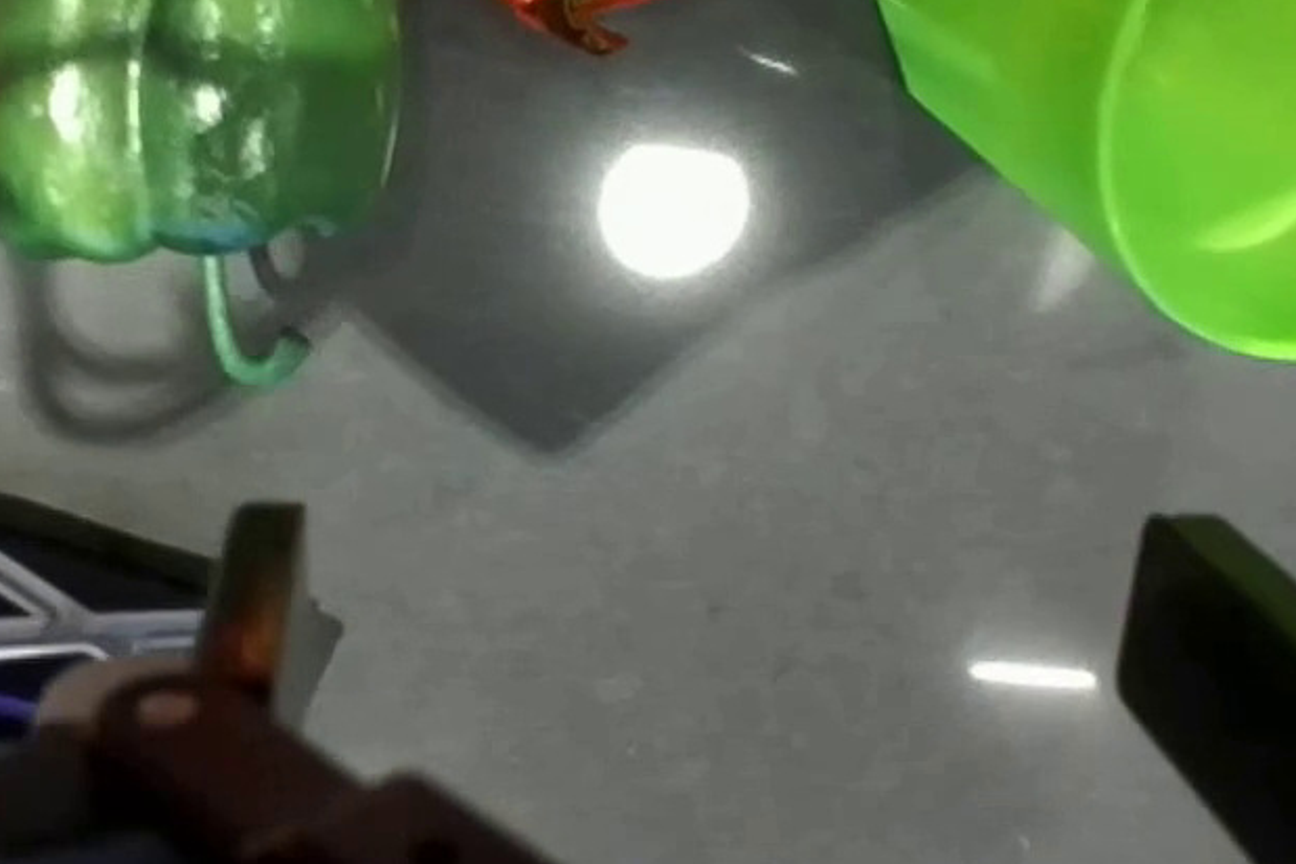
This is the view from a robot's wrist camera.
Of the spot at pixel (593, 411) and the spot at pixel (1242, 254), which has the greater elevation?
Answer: Of the spot at pixel (593, 411) and the spot at pixel (1242, 254), the spot at pixel (1242, 254) is higher.
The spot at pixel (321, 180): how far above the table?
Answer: Relative to the table, the height of the spot at pixel (321, 180) is 7.8 centimeters.
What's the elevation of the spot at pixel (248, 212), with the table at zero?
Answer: The spot at pixel (248, 212) is 8.1 centimeters above the table.
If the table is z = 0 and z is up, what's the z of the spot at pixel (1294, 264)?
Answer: Relative to the table, the height of the spot at pixel (1294, 264) is 9.0 centimeters.
